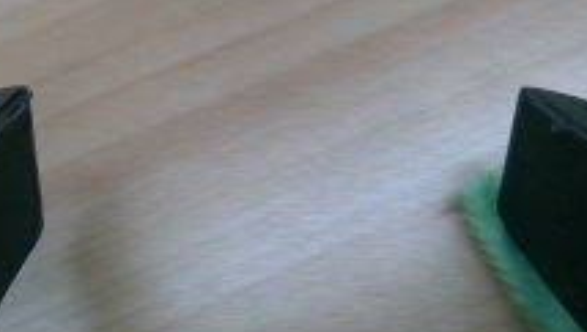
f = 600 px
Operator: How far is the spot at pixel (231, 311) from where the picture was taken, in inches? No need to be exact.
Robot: 4
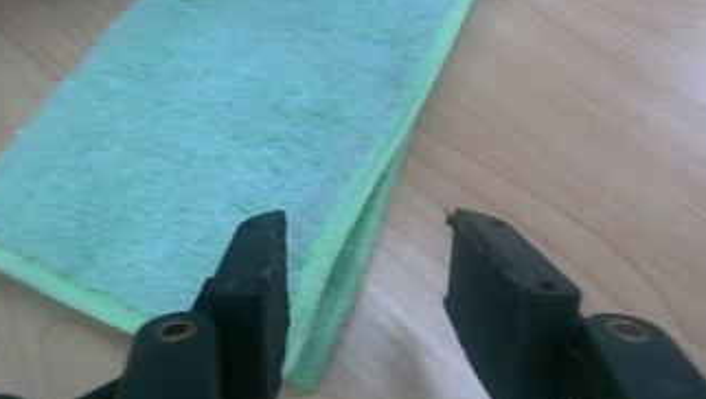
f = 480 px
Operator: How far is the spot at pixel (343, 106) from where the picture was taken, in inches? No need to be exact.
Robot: 7
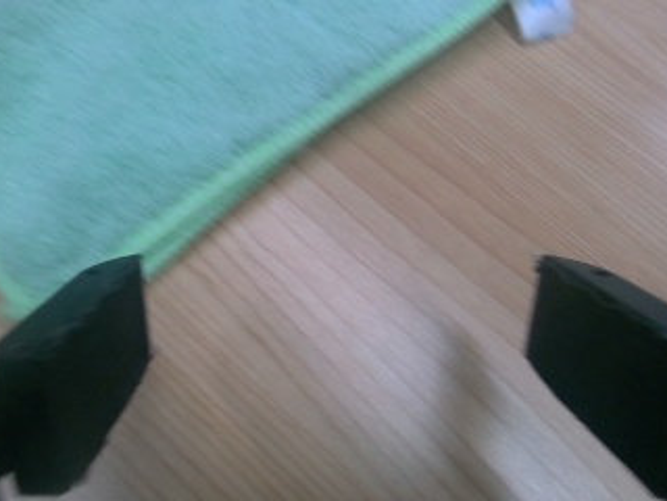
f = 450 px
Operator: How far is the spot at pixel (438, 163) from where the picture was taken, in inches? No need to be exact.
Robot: 6
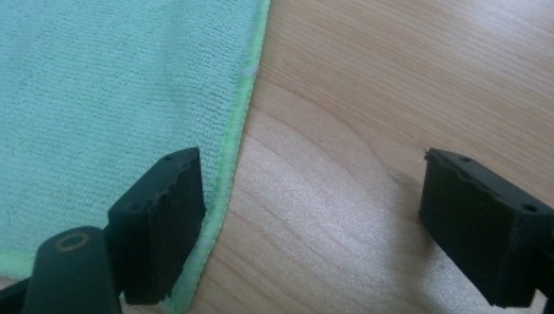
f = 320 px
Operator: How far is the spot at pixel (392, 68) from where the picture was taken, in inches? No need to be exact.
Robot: 5
